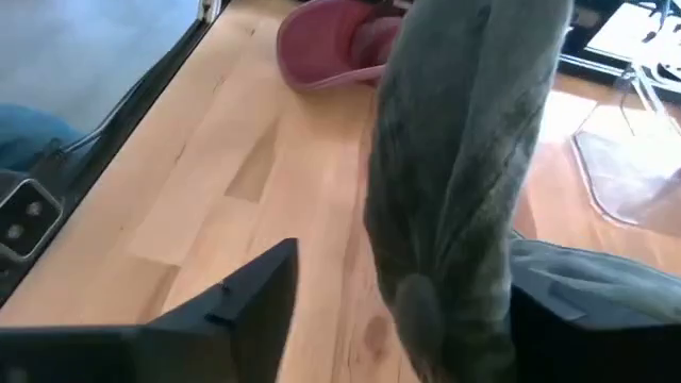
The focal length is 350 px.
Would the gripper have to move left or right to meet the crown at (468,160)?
right
